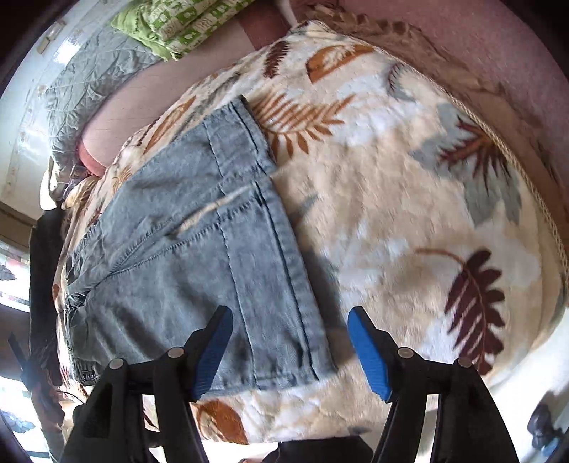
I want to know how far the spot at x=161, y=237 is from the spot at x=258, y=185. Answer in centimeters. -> Just about 14.5cm.
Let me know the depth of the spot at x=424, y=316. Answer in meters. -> Maybe 0.123m.
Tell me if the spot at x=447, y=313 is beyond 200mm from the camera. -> No
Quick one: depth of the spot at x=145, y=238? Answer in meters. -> The spot at x=145, y=238 sits about 0.243m away.
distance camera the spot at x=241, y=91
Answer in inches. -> Maybe 11.3in.
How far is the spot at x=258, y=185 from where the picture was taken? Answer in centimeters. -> Its depth is about 20.1cm.
